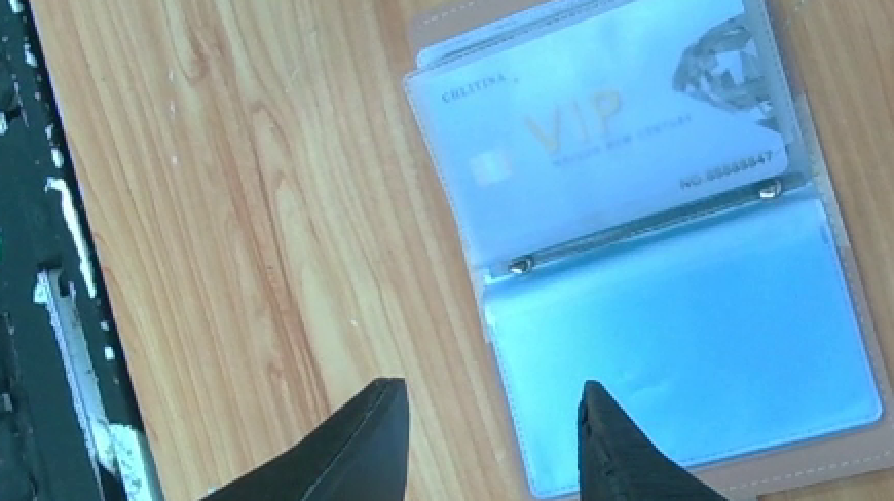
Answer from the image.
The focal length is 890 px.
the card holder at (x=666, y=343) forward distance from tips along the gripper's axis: 6.1 centimetres
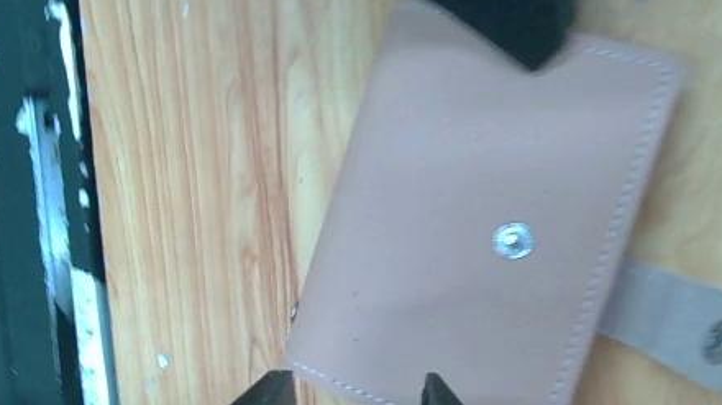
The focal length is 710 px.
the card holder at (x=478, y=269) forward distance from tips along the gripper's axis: 4.0 centimetres
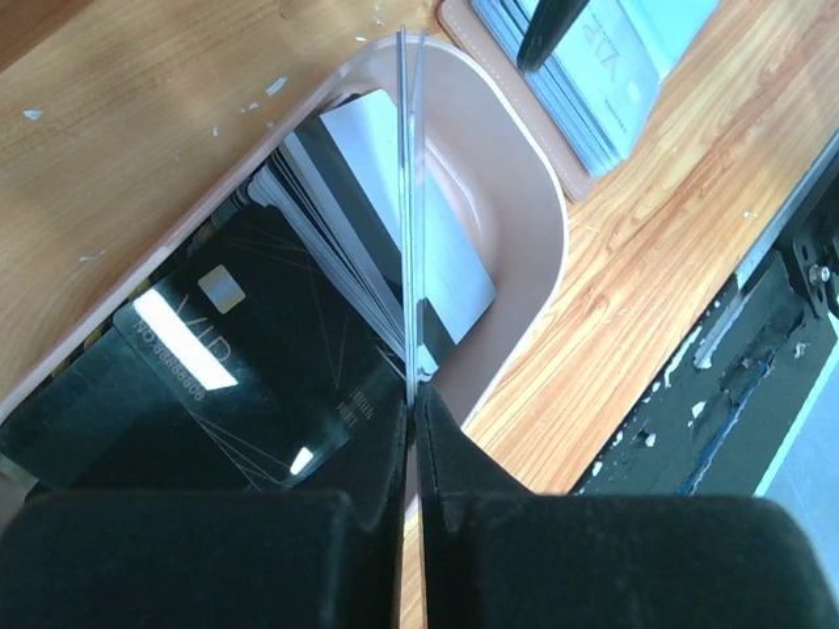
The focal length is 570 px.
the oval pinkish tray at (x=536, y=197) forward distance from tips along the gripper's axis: 8.2 centimetres
